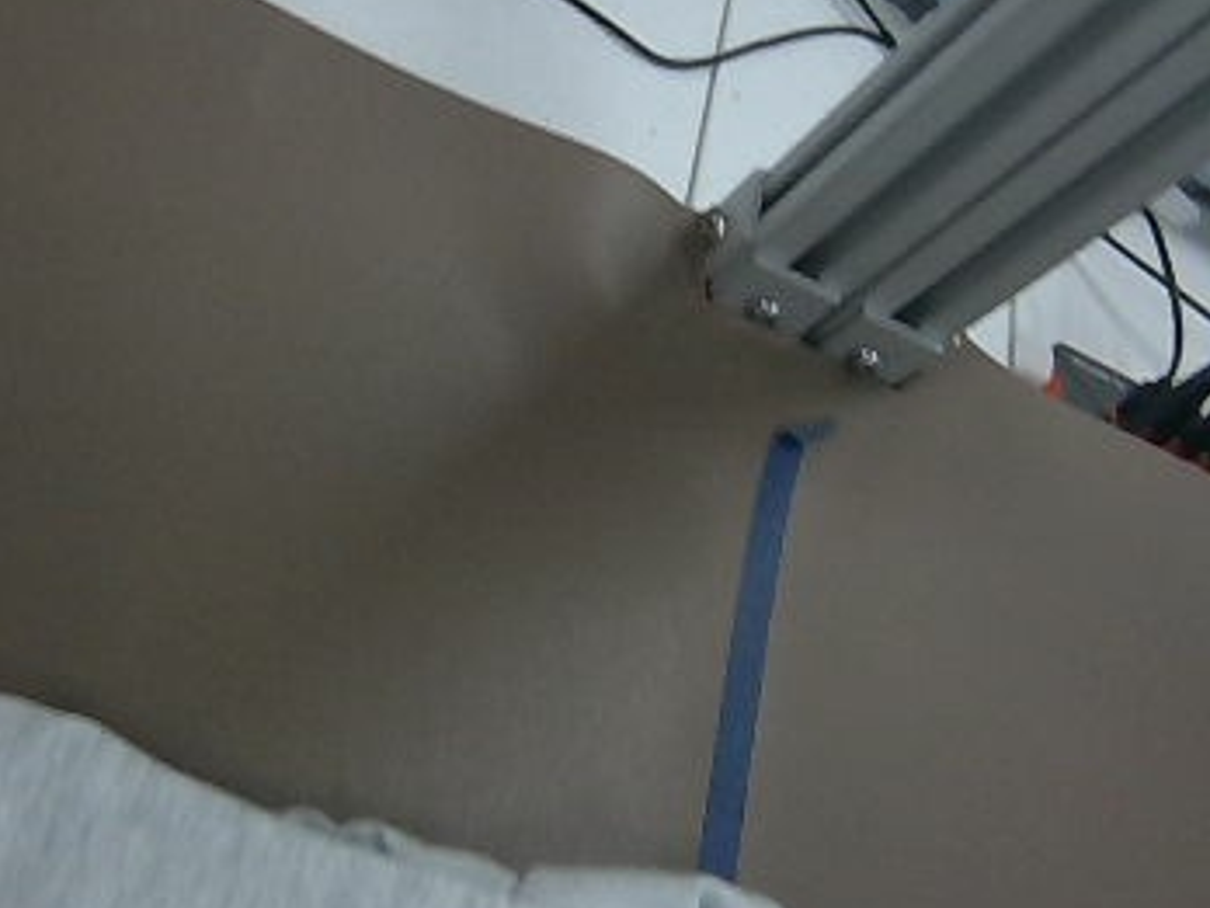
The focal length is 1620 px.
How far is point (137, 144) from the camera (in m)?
0.331
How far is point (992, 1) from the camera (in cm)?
33.2
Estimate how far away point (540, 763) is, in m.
0.346
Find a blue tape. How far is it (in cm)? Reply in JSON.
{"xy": [780, 467], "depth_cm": 39.5}
